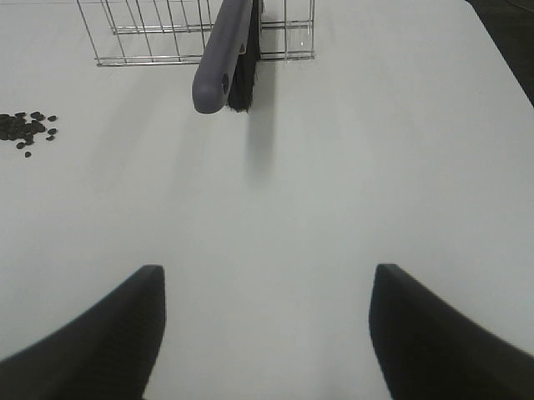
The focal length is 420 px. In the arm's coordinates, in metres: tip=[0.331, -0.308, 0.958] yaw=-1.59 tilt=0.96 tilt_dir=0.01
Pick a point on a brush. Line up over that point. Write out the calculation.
Brush: pixel (226, 58)
Going straight down, the gripper lands: below the picture
Offset right in the picture ≈ -0.036 m
Offset up in the picture ≈ 0.251 m
Picture right, in the arm's axes = (cos(yaw), sin(yaw)) = (cos(-1.59), sin(-1.59)) = (-0.019, -1.000)
Picture up, in the arm's axes = (-sin(yaw), cos(yaw)) = (1.000, -0.019)
Move = offset right * picture right + offset up * picture up = -0.036 * (-0.019, -1.000) + 0.251 * (1.000, -0.019) = (0.252, 0.031) m
Goal = tip + move = (0.331, -0.308) + (0.252, 0.031) = (0.583, -0.277) m
Distance to move = sqrt(0.252^2 + 0.031^2) = 0.254 m
Lined up to begin with (within 0.02 m)? 0.254 >= 0.02, so no
